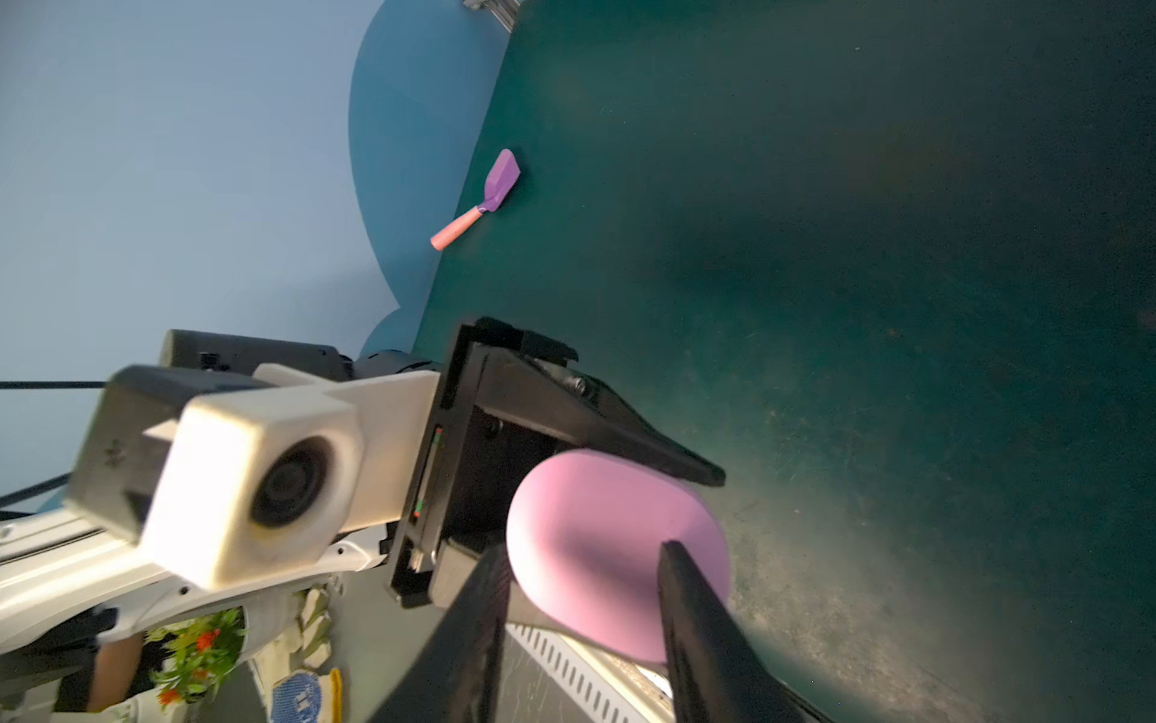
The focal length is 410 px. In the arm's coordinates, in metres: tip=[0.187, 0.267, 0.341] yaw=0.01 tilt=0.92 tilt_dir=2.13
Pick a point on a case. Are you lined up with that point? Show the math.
Case: pixel (595, 544)
Where the gripper would land if lowered vertically: (790, 481)
Offset right in the picture ~ -0.002 m
Offset up in the picture ~ 0.002 m
Picture right, in the arm's axes = (cos(yaw), sin(yaw)) = (cos(0.01), sin(0.01)) = (1.000, 0.010)
Picture up, in the arm's axes = (-sin(yaw), cos(yaw)) = (-0.010, 1.000)
Move = offset right * picture right + offset up * picture up = -0.002 * (1.000, 0.010) + 0.002 * (-0.010, 1.000) = (-0.002, 0.002) m
New position = tip + move = (0.187, 0.267) + (-0.002, 0.002) = (0.185, 0.269) m
Length of the move = sqrt((-0.002)**2 + 0.002**2) = 0.003 m
Lined up (within 0.02 m)? 0.003 < 0.02, so yes
